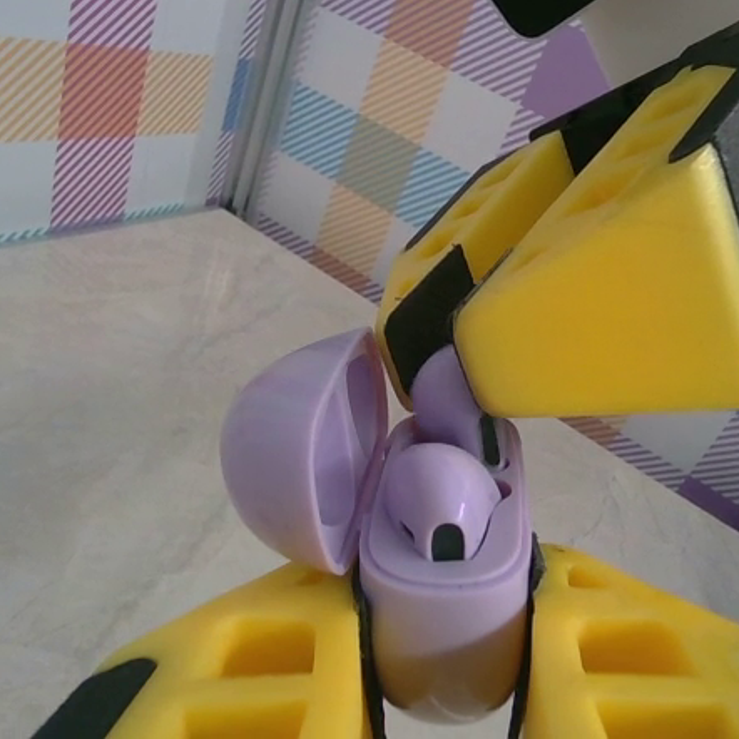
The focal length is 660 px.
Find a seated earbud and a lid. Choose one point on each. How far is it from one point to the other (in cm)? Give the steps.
Seated earbud: pixel (443, 495), depth: about 7.1 cm
Lid: pixel (306, 425), depth: about 6.9 cm
Gap across the image: about 1.6 cm
Depth gap = 7.1 - 6.9 = 0.2 cm
Total distance = sqrt(gap across the image^2 + depth gap^2) = sqrt(1.6^2 + 0.2^2) = 1.6 cm
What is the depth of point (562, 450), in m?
0.638
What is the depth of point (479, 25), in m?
0.681
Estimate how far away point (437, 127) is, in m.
0.732
